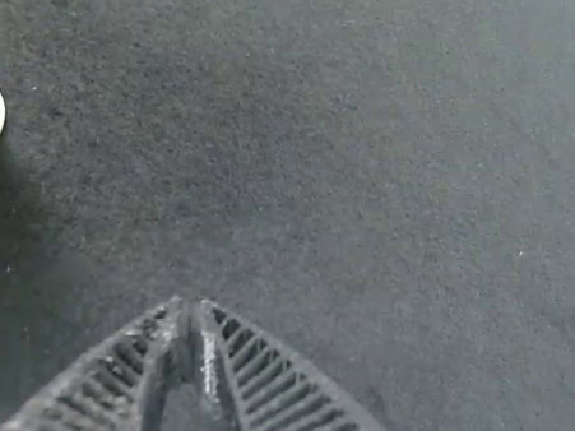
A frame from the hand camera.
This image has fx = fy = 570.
The distance from the camera to point (281,83) exceeds that to point (131,292) by 0.059 meters.
With point (29,347) set to zero depth, point (278,306) sits at 0.033 meters.
The camera is separated from point (325,226) by 0.216 meters.
In the real scene, point (131,292) and point (325,226) are separated by 0.076 meters, point to point.
The picture puts point (398,166) at a depth of 0.241 meters.
The depth at point (153,207) is 0.195 meters.
